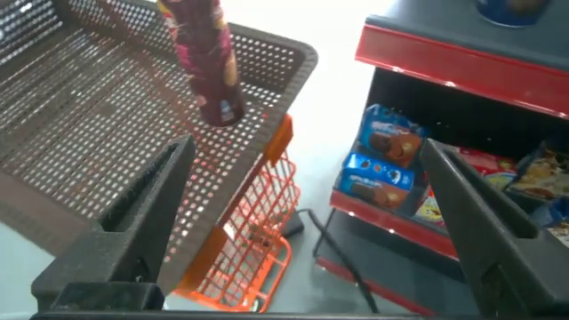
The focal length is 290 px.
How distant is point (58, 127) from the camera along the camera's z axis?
1.402ft

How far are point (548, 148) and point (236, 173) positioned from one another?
55.3 centimetres

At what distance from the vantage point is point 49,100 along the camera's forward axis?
45.5 cm

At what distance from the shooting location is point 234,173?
29.2cm

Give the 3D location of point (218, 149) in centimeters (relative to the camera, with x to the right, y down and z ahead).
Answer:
(-9.1, -2.0, 39.8)

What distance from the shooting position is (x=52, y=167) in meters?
0.39

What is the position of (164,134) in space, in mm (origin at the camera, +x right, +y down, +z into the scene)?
(-173, -42, 416)

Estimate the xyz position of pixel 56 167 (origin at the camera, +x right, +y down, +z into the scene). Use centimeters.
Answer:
(-30.8, 0.5, 38.8)

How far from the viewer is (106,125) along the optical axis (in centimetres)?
42.5

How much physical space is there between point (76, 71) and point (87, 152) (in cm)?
18.3

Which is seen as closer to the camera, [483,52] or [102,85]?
[483,52]

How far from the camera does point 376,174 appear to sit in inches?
21.10

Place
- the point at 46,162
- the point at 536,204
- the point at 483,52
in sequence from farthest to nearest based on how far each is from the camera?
the point at 536,204
the point at 46,162
the point at 483,52

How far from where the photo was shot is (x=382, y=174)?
0.54m

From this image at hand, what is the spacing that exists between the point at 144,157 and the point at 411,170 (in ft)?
1.69

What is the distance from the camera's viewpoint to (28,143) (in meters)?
0.41

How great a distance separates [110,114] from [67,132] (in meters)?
0.06

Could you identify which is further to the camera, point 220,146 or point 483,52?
point 220,146

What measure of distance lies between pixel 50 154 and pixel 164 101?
17.1 cm

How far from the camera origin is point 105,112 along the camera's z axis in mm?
439

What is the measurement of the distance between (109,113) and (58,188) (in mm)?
130

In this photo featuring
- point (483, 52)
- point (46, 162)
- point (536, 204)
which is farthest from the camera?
point (536, 204)

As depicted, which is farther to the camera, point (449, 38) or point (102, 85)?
point (102, 85)
